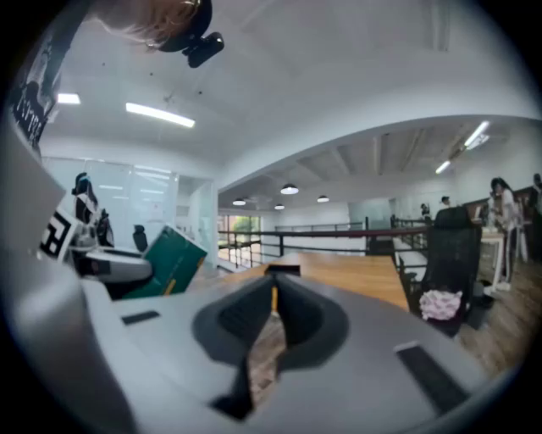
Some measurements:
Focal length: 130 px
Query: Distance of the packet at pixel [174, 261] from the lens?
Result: ~16.4 centimeters.
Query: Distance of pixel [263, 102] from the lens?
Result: ~238.6 centimeters.
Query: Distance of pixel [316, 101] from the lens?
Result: ~158.5 centimeters.
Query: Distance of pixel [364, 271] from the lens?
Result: ~72.3 centimeters.
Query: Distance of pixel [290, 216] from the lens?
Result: ~840.2 centimeters.
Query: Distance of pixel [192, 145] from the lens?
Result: ~294.9 centimeters.
